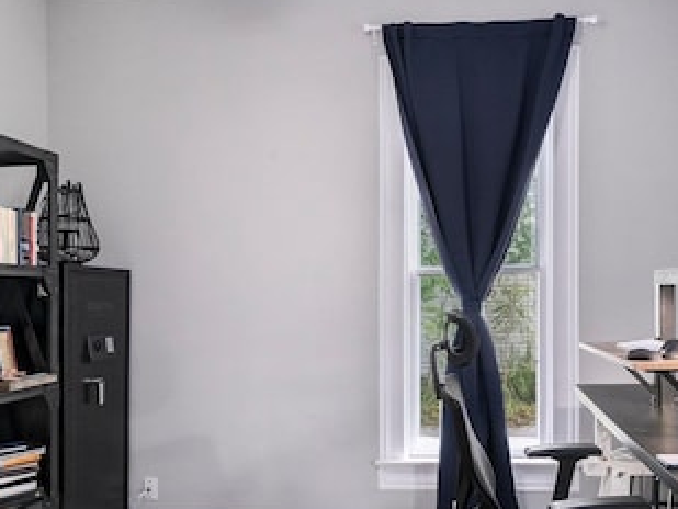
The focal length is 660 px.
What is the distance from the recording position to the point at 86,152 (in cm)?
355

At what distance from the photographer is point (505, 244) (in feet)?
9.88

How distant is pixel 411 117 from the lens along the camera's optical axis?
3.13 meters

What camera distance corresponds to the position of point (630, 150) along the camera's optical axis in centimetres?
304

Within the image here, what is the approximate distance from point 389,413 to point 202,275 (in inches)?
45.4

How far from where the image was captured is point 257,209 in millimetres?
3344

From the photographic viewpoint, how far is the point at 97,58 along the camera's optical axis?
3.56 meters

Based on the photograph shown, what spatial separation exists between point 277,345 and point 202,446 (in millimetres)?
627

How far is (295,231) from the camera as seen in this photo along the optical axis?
330 cm

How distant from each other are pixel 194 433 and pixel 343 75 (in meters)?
1.91

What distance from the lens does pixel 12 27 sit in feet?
11.1

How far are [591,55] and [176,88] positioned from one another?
2.03 m

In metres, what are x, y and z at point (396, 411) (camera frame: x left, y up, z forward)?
(-0.28, -0.77, 3.17)

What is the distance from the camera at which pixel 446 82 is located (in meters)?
3.12

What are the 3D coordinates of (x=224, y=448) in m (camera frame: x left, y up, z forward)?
(0.56, -0.97, 3.30)

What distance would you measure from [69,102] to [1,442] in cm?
171

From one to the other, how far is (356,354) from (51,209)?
4.83 ft

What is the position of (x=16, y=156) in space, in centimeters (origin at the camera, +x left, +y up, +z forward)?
(133, 40, 294)
